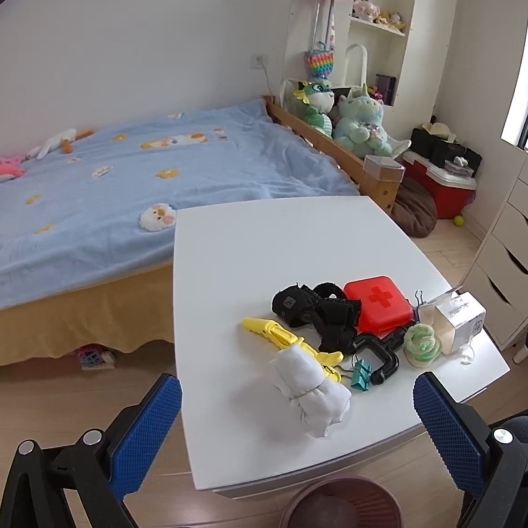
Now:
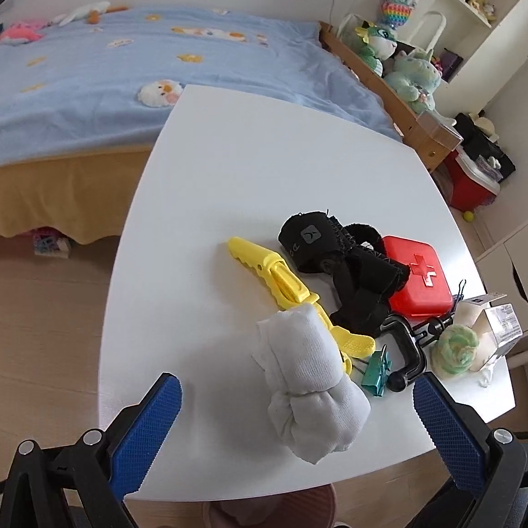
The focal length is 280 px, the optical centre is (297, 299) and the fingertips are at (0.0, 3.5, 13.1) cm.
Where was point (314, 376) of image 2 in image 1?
[305, 381]
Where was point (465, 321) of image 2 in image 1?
[429, 320]
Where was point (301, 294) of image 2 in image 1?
[292, 340]
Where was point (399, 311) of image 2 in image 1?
[366, 331]
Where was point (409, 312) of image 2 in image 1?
[376, 329]
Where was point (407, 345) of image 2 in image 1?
[380, 352]
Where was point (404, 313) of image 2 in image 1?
[371, 331]
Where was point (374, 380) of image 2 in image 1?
[358, 379]
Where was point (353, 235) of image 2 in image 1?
[318, 293]
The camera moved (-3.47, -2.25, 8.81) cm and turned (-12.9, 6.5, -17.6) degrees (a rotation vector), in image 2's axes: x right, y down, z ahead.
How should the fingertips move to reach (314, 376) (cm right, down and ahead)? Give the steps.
In image 1: (305, 381)
Lens distortion: small
With the camera's turn undone = (305, 381) rotated by (12.9, -6.5, 17.6) degrees = (259, 311)
Disparity in y = 311 - 376 = -65 px
Pixels from centre = 311 - 299 = 12 px
Depth = (focal length × move down - pixels from centre × move ahead) / disparity = (280 × (-2.25) - 12 × 8.81) / (-65) = (-630 - 105.72) / (-65) = -735.72 / (-65) = 11.3 cm
Right of the camera = (x - centre x) × depth / focal length = (314 - 297) × 11.3 / 280 = 0.7 cm
Down from the camera = (y - centre y) × depth / focal length = (376 - 299) × 11.3 / 280 = 3.1 cm
From the fingertips = (right, down, depth) - fingertips = (0.7, 3.1, 11.3) - (0.0, 3.5, 13.1) = (0.7, -0.4, -1.8) cm
Between the fingers? yes
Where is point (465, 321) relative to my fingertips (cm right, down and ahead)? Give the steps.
In image 1: (429, 320)
Lens distortion: too large to triangulate
Depth ≈ 19.6 cm
Right of the camera ≈ 13.5 cm
Down from the camera ≈ 1.8 cm
From the fingertips = (right, down, depth) - fingertips = (13.5, 1.8, 19.6) - (0.0, 3.5, 13.1) = (13.5, -1.7, 6.5) cm
Between the fingers? no
